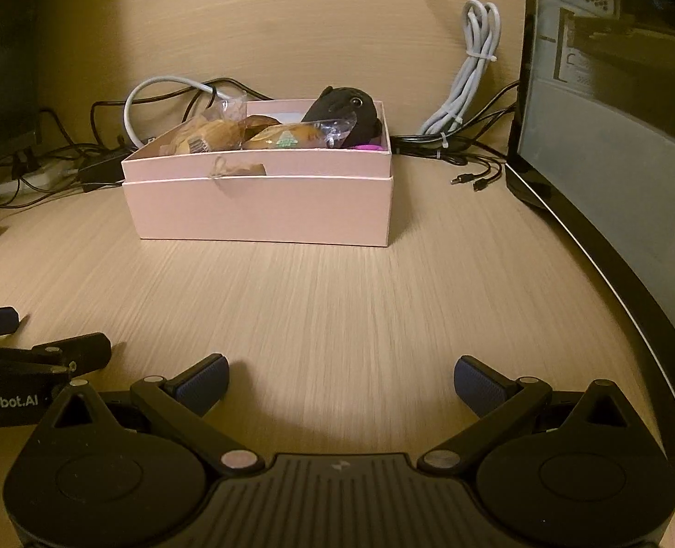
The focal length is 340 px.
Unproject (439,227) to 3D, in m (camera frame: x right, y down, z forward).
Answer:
(0.079, -0.036, 0.259)

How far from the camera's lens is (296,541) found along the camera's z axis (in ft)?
0.123

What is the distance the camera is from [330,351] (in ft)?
0.550

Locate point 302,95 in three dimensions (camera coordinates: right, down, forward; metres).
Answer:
(-0.042, -0.215, 0.374)

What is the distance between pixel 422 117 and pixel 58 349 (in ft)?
1.360

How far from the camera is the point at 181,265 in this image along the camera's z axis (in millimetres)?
223

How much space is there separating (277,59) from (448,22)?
0.671 feet

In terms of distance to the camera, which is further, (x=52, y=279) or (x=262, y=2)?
(x=262, y=2)

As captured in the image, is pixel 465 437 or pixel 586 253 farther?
pixel 586 253

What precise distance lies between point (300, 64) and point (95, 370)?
37.1cm

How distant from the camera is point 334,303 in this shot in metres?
0.194

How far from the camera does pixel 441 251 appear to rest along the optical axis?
23.3cm

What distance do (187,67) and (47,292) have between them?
1.038 ft

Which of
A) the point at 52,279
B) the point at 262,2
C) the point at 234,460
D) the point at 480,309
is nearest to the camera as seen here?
the point at 234,460

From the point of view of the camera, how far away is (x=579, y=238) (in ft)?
0.675

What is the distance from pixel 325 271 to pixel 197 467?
6.68 inches

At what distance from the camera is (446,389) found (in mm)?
149

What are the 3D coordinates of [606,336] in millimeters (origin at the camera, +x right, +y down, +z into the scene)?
(172, 39, 169)

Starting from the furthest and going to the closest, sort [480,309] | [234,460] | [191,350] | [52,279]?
[52,279], [480,309], [191,350], [234,460]

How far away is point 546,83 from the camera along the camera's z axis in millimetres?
237

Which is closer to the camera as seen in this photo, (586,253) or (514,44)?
(586,253)

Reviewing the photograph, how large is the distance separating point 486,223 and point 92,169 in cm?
44.9

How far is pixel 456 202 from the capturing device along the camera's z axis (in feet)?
0.967
